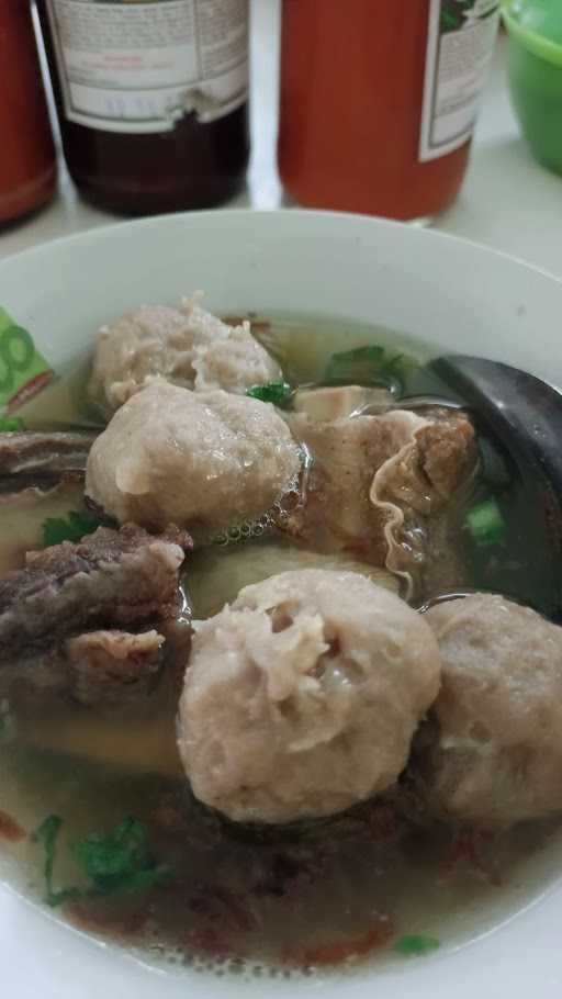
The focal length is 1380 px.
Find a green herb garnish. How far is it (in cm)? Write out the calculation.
Location: (103, 861)
Edge pixels: (45, 859), (169, 868)
Span in the image = sqrt((169 - 45)^2 + (868 - 859)^2) = 124 px
True span: about 2.1 cm
Distance from the camera = focal length * true span / span in the image = 1380 * 2.1 / 124 = 23.4 cm
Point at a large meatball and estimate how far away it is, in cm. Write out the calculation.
Location: (304, 696)
Edge pixels: (194, 793), (405, 604)
Span in the image = sqrt((405 - 194)^2 + (793 - 604)^2) = 283 px
True span: about 4.6 cm
Distance from the camera = focal length * true span / span in the image = 1380 * 4.6 / 283 = 22.4 cm
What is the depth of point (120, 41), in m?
0.30
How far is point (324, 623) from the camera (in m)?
0.22
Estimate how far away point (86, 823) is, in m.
0.24
